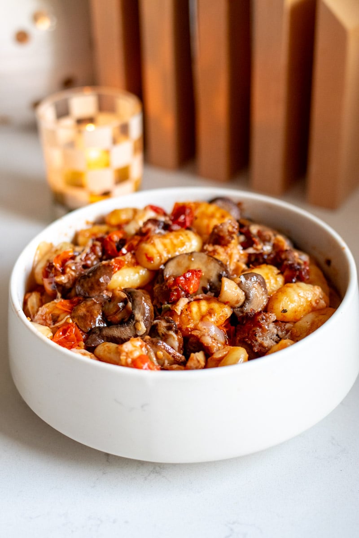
Range to the cherry tomato located at column 185, row 284? Answer: ~49.4 cm.
Which of the sliced mushroom located at column 129, row 325 or the candle holder located at column 91, row 145 is the shorter distance from the camera? Answer: The sliced mushroom.
Has the food in bowl located at column 178, row 288 got more than 30 cm of space between it and the camera? Answer: Yes.
Is point column 49, row 319 further away from the camera than point column 12, row 15? Answer: No.
For this image, determine the depth of point column 342, row 377. Answer: ~47.2 cm.
distance from the cherry tomato located at column 185, row 284 to the food in bowl located at column 178, row 288? Answer: ~0.4 cm.
